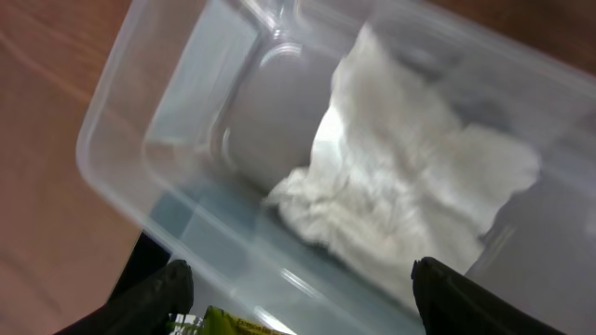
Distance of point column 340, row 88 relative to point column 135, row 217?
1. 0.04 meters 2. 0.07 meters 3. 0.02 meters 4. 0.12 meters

4

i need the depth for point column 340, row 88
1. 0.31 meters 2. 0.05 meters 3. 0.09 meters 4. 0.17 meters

4

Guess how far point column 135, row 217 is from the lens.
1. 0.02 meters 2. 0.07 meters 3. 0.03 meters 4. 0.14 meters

4

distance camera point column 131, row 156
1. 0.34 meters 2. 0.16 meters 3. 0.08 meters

2

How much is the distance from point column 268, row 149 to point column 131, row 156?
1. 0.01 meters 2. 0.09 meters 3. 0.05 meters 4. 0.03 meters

2

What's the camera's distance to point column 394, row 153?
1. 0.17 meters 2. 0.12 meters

1

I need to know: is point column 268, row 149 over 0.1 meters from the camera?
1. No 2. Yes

2

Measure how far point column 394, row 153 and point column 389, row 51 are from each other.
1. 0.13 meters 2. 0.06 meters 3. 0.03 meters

2

